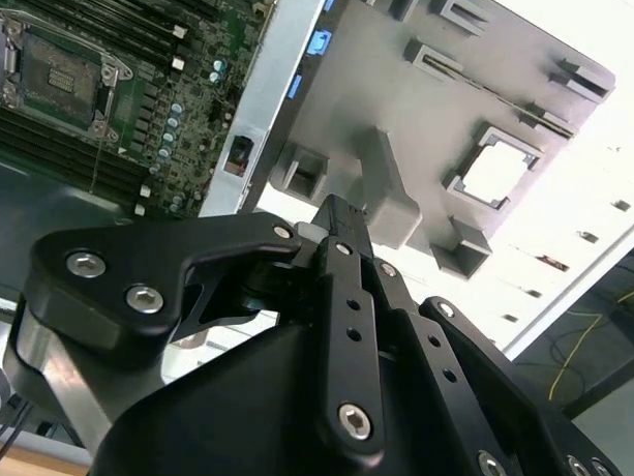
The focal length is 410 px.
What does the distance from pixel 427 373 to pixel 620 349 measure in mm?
1942

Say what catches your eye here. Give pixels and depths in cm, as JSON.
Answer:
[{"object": "cpu", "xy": [496, 173], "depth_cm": 34.9}]

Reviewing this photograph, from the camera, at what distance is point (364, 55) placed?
31.8cm

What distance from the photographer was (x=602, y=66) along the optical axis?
1.028ft

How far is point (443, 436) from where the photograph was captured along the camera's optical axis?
0.231 feet

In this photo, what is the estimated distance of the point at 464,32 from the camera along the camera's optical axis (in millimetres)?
307

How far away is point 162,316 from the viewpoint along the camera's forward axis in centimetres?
7.0

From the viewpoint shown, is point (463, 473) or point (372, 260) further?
point (372, 260)

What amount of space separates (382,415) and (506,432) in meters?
0.046

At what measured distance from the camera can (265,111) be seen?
18.0 cm

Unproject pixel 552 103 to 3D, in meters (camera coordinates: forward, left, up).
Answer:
(0.332, -0.191, 0.109)

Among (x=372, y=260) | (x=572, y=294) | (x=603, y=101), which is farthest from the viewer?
(x=572, y=294)

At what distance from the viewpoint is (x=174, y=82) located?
31.9 centimetres

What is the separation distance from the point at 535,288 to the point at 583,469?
0.402 meters

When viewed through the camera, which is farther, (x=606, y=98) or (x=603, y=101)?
(x=603, y=101)

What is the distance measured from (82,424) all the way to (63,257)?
0.028m

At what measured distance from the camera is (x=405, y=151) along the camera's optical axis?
357 millimetres

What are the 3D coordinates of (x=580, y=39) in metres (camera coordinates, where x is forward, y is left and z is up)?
(0.311, -0.201, 0.151)
